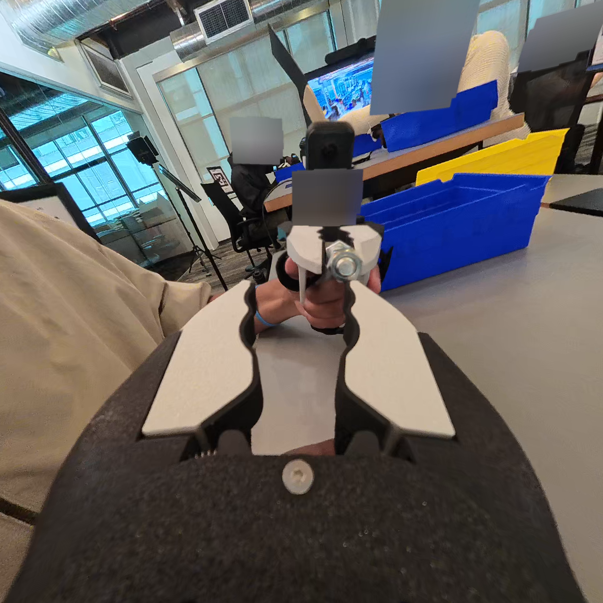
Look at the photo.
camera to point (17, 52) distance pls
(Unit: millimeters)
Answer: The camera is 2262 mm from point (17, 52).
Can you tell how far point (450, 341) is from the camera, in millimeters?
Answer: Around 285 mm.
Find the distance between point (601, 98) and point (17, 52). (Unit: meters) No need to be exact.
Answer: approx 4.83 m
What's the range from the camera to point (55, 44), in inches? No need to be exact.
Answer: Somewhere near 99 in.
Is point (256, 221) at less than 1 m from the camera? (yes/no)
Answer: no
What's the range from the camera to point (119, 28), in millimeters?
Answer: 3345 mm or so.
